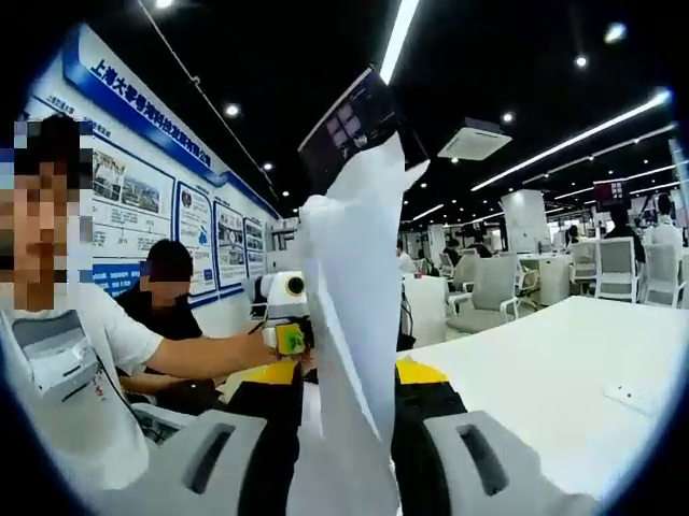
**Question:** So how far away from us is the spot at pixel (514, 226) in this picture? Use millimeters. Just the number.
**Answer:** 4211

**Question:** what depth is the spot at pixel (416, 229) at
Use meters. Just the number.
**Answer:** 5.135

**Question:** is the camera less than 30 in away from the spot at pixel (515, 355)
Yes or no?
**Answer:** Yes.

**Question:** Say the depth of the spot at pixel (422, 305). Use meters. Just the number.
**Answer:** 1.980

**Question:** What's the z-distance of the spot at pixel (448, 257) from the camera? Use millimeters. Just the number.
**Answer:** 4268

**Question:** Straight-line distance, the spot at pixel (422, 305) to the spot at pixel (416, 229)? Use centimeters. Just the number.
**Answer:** 349.6

